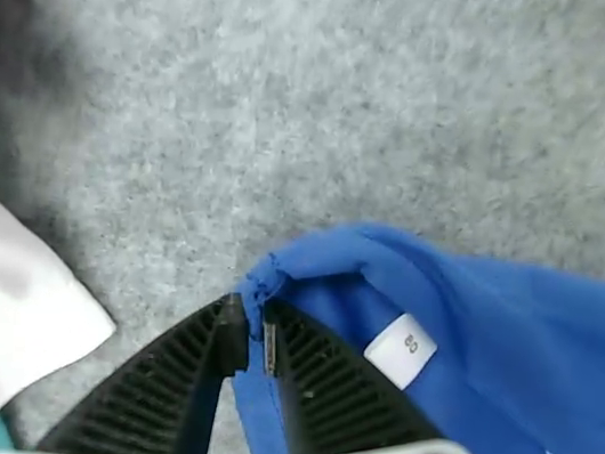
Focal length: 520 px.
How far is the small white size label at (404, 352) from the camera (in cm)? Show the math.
Physical size ≈ 1.4 cm
Edges: (383, 331), (422, 370)
Size in the image = √((422 - 383)² + (370 - 331)²) = 55 px
Depth = focal length · physical size / size in the image = 520 · 1.4 / 55 = 13.2 cm
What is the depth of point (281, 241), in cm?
13.5
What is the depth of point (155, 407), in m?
0.09
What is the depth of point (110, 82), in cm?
13.0
